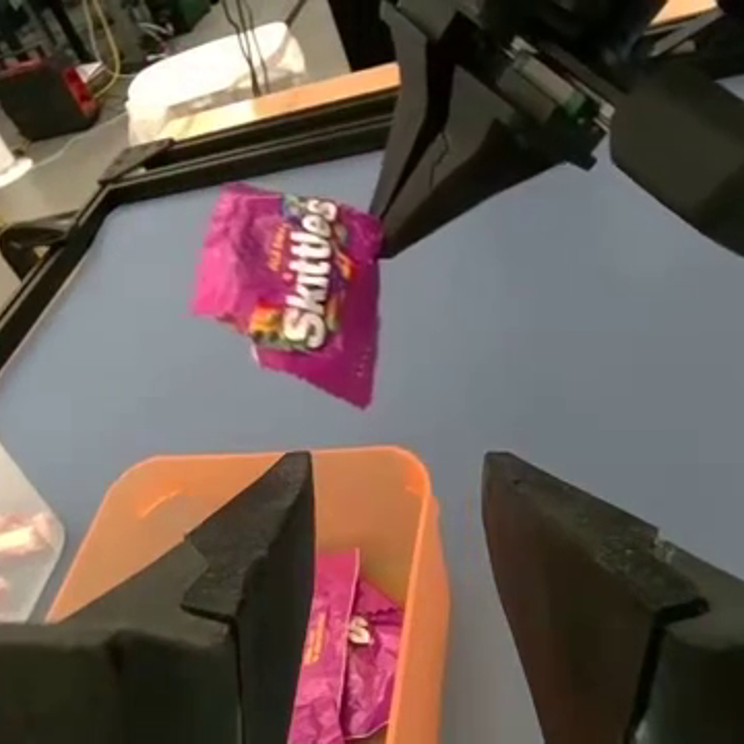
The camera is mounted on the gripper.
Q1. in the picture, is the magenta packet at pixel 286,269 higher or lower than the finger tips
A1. The magenta packet at pixel 286,269 is higher in the picture.

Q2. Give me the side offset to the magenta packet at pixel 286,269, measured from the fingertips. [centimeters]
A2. About 2.8 centimeters to the left.

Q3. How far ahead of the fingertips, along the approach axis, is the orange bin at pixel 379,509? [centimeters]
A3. Close to 11.7 centimeters.

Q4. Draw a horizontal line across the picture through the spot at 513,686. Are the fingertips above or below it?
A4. In the picture, the fingertips are above the spot at 513,686.

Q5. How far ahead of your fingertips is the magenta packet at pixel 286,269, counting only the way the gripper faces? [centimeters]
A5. 12.0 centimeters along the approach axis.

